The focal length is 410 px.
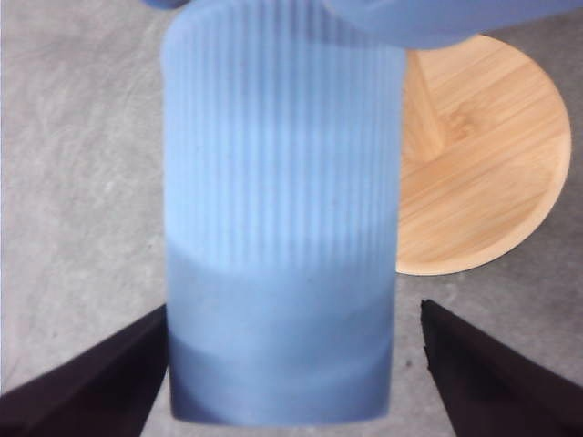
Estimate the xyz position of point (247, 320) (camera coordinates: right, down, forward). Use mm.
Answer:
(-12, 24, 94)

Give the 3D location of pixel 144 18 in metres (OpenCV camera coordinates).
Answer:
(-0.148, -0.190, 0.396)

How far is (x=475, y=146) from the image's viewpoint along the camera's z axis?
22.9cm

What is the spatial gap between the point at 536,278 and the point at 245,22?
0.641 feet

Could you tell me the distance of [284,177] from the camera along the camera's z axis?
0.304ft

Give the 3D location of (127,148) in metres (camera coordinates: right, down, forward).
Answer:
(-0.152, -0.061, 0.367)

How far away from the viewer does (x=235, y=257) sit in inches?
3.70

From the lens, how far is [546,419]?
7.0cm

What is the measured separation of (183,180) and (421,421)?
194mm

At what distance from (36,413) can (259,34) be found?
83 mm

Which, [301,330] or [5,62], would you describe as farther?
[5,62]

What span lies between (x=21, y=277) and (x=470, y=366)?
423 mm

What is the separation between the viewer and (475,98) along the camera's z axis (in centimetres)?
23.5

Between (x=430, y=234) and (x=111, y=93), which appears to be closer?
(x=430, y=234)

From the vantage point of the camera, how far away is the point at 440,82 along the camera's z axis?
0.25 m

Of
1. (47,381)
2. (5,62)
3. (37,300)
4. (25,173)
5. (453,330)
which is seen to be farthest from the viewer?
(5,62)

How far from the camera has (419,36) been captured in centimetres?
7.1

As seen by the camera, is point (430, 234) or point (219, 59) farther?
point (430, 234)

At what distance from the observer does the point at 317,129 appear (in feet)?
0.30

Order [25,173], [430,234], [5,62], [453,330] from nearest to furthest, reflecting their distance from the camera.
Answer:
[453,330]
[430,234]
[25,173]
[5,62]

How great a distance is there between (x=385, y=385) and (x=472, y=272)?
138mm

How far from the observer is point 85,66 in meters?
0.42

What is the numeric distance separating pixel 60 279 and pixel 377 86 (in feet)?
1.20
